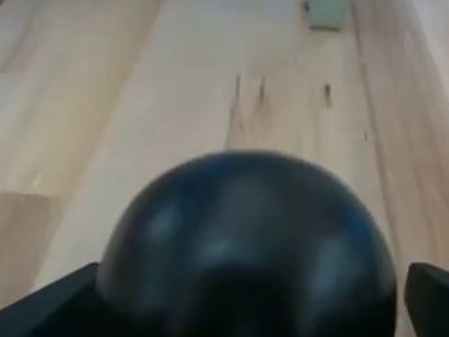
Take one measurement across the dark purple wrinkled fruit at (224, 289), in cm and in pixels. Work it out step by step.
Actual size ≈ 5.6 cm
Opposite edges: (103, 259), (393, 332)
Size in the image = √((393 - 103)² + (332 - 259)²) = 299 px
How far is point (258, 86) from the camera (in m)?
0.18
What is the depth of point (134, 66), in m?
0.19
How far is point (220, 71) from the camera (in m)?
0.19
